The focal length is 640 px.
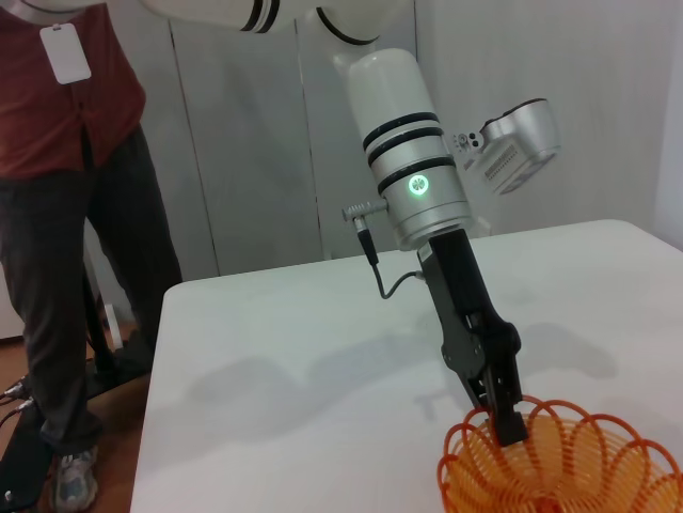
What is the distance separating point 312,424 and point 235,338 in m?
0.163

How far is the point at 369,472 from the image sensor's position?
0.459 meters

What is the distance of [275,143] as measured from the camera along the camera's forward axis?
1.988 m

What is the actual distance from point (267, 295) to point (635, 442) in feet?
1.406

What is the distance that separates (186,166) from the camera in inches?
79.15

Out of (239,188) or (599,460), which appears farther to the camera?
(239,188)

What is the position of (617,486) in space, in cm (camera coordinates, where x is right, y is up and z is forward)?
(16.0, -13.6, 38.9)

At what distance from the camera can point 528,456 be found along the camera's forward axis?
0.417 m

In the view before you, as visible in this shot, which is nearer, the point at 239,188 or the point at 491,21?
the point at 491,21

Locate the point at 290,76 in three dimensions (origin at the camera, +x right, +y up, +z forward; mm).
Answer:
(-170, 535, 1906)

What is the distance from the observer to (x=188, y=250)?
2125 millimetres

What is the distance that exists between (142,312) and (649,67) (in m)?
1.253

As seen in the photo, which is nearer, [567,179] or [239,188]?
[567,179]

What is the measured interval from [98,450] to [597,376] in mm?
1507

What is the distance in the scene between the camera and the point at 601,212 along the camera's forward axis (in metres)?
0.965

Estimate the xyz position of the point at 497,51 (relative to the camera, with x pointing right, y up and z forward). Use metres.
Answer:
(0.285, 0.395, 1.243)

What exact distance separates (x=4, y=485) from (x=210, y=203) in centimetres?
96.6

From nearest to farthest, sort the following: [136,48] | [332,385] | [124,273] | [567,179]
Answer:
[332,385] < [567,179] < [124,273] < [136,48]

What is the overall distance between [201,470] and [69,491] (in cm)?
128.2

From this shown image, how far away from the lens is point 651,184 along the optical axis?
32.97 inches

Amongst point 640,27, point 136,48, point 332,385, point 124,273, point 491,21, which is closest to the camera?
point 332,385

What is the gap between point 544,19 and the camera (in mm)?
1050

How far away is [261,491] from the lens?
17.69 inches
